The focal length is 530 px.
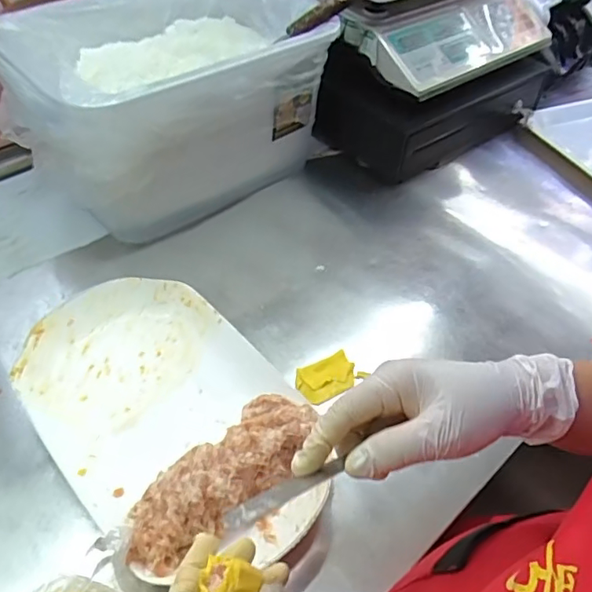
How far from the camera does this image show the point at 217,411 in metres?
0.53

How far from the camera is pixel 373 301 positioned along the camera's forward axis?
0.66m

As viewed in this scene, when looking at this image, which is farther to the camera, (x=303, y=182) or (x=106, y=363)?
(x=303, y=182)

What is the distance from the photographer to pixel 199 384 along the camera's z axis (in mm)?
548

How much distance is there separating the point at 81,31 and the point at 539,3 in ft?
2.75

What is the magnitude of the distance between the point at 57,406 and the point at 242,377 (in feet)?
0.59

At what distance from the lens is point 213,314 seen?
1.890ft

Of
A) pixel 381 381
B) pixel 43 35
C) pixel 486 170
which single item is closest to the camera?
pixel 381 381

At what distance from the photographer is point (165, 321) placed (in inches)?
23.67

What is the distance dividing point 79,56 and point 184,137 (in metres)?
0.26

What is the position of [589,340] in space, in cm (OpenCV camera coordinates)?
(34.9, 5.3, 62.6)

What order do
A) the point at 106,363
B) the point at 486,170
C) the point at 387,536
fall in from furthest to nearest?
the point at 486,170 > the point at 106,363 > the point at 387,536

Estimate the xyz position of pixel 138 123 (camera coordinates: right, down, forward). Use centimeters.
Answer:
(-16.4, -18.0, 56.7)

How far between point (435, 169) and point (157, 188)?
1.487 ft

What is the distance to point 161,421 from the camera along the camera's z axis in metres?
0.52

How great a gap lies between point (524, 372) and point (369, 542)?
22.7 centimetres

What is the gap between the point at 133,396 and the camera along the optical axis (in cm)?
53.7

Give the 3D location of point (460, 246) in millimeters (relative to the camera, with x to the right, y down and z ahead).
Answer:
(227, -68, 731)

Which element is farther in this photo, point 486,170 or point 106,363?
point 486,170

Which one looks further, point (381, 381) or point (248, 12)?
point (248, 12)

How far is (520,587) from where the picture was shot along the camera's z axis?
25.1 centimetres

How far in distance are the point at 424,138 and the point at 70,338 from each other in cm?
55.3

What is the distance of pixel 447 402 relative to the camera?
0.29 m
